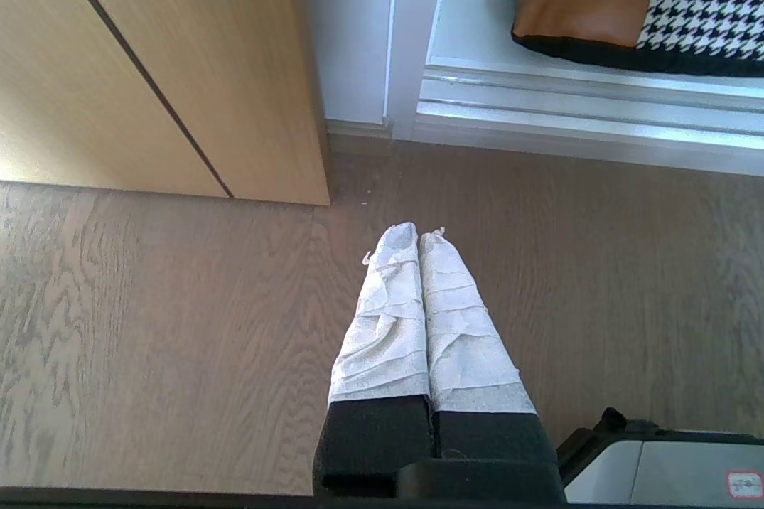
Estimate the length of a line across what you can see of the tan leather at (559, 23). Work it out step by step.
Actual size ≈ 18.4 cm
Edge pixels: (514, 23), (643, 23)
Apparent size = 643 - 514 = 129 px
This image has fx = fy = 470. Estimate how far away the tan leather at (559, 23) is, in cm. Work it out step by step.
Distance from the camera = focal length · actual size / apparent size = 470 · 18.4 / 129 = 67.0 cm
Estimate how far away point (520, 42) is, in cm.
67.9
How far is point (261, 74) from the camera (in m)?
0.432
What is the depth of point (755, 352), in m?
0.717
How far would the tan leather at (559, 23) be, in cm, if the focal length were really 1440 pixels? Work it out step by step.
Distance from the camera = focal length · actual size / apparent size = 1440 · 18.4 / 129 = 205.4 cm
